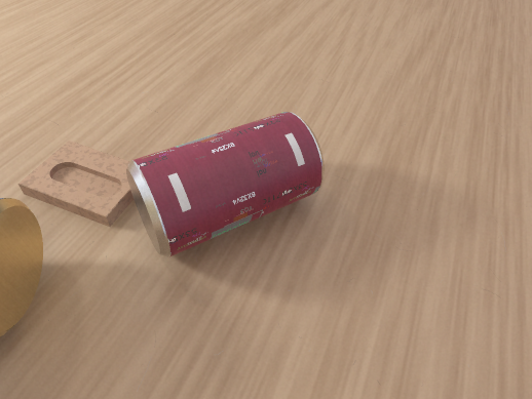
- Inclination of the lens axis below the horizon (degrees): 50
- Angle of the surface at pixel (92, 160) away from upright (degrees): 90
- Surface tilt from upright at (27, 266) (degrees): 0
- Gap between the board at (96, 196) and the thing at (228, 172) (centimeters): 1.3
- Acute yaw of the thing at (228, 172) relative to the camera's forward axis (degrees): 56
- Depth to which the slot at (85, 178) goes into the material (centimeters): 0.6
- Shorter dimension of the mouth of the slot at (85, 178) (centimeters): 2.0
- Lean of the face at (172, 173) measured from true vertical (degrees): 78
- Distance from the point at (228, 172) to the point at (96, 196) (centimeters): 10.8
